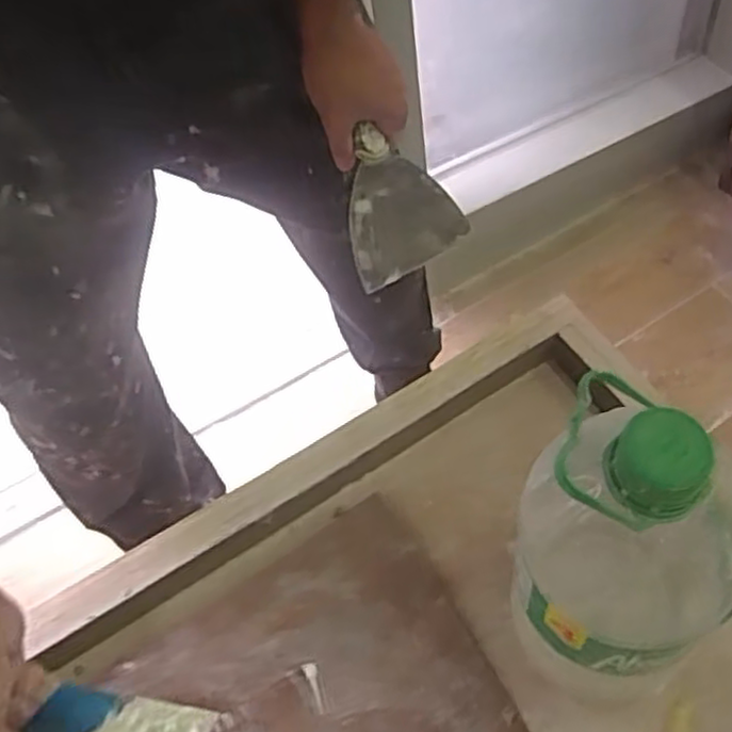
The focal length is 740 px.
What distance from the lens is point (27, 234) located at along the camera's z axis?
1.899ft

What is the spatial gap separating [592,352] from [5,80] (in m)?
0.496

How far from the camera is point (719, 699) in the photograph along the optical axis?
1.782 ft

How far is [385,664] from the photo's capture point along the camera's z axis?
1.994 feet

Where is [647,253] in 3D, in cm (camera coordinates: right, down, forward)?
(48.5, -19.2, 118.0)

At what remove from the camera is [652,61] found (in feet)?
3.857

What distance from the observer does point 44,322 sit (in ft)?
2.025

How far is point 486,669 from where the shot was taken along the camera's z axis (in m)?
0.592

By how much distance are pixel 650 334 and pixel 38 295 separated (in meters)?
0.848

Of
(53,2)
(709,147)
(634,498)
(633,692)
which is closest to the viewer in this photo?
(634,498)

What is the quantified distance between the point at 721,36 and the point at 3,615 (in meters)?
1.172

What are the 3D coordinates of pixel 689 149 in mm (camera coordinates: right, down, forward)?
(587, -391, 1216)

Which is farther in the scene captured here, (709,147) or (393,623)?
(709,147)

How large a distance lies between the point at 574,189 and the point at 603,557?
99.7 cm

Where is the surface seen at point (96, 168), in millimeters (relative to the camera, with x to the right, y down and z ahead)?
(-180, -144, 582)

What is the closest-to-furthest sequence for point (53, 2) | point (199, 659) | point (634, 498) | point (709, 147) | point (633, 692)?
point (634, 498), point (53, 2), point (633, 692), point (199, 659), point (709, 147)

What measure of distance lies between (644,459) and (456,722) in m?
0.308

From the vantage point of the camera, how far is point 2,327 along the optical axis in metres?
0.597

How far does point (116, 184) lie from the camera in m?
0.602

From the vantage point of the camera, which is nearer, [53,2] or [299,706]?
[53,2]

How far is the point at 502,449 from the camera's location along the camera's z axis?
721 mm

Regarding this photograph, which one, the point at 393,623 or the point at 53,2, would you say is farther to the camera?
the point at 393,623

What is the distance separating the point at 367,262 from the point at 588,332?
0.227 metres
